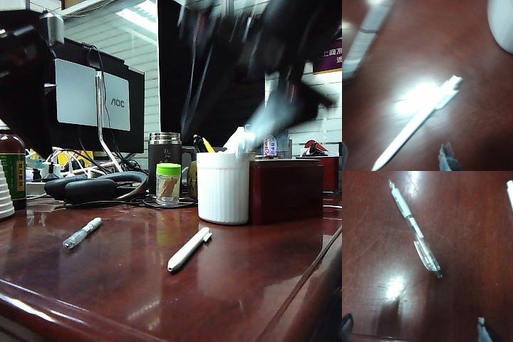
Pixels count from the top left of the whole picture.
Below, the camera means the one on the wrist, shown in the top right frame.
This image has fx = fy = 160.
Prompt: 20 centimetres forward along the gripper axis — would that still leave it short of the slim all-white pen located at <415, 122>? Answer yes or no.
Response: No.

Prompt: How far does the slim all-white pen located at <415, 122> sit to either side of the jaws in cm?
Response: Right: 1.8 centimetres.

